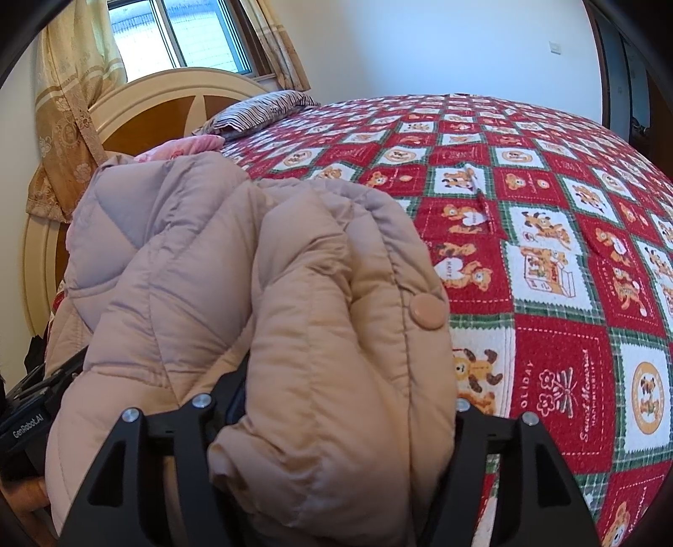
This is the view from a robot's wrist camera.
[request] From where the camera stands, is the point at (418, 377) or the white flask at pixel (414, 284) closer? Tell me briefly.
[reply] No white flask in view, so I can't say.
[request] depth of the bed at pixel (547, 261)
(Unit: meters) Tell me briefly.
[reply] Looks like 0.150 metres.
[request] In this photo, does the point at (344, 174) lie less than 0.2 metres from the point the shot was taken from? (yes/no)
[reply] no
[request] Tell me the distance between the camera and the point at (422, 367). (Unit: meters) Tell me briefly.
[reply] I'd say 0.075 metres.
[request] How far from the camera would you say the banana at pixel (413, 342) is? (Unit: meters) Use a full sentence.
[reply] I'd need a view that shows the banana, and this one doesn't.
